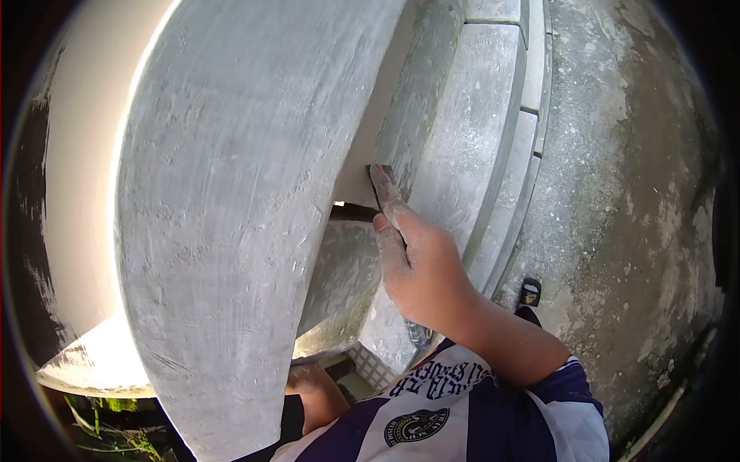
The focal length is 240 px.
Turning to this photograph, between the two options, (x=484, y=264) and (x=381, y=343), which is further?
(x=484, y=264)

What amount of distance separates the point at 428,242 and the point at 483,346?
0.12 m

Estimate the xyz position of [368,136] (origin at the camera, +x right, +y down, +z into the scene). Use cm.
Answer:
(-0.2, -9.1, 21.1)

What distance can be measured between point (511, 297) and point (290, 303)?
131.2cm

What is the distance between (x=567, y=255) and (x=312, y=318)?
123.6 centimetres

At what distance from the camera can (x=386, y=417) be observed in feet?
0.70

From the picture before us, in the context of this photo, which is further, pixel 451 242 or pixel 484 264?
pixel 484 264

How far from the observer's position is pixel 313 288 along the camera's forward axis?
0.740ft

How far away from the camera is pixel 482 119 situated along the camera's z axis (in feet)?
0.77

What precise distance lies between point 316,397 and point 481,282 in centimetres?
40.7

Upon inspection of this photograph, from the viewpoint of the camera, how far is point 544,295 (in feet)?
3.13

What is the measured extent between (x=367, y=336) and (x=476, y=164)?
0.905 feet

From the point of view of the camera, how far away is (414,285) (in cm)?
17.8

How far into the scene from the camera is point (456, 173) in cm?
25.8

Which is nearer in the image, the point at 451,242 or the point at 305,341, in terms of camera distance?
the point at 451,242

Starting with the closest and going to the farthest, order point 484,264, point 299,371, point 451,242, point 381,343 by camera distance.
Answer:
point 451,242 → point 299,371 → point 381,343 → point 484,264

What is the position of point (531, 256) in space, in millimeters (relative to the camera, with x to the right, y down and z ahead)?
(831, 122, 1010)

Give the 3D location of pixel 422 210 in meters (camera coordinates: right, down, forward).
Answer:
(0.064, -0.027, 0.284)

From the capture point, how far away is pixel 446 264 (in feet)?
0.60

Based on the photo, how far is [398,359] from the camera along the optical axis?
0.955 feet

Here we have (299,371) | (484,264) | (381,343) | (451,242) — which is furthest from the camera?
(484,264)

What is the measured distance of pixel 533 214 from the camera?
1.00 meters

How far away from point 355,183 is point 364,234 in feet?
0.19
